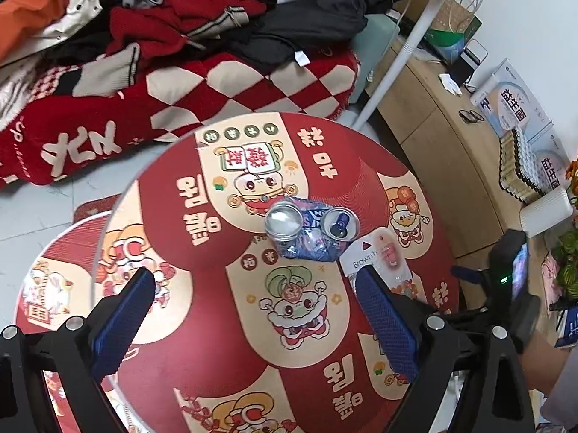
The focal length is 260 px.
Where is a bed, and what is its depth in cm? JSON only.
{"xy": [127, 116], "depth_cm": 60.8}
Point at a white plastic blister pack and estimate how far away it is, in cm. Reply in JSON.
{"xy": [384, 259], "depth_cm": 34.6}
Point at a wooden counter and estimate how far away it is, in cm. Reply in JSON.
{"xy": [448, 133], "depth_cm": 60.4}
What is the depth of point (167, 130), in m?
0.732
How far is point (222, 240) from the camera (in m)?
0.329
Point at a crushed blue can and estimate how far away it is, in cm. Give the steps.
Pixel: (309, 229)
Endpoints: (264, 223), (355, 239)
Apparent span = sqrt((355 - 264)^2 + (239 - 223)^2) = 92 px
Real span ≈ 12.3 cm
Distance = focal length * real span / apparent span = 260 * 12.3 / 92 = 34.8 cm
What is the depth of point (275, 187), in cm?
37.5
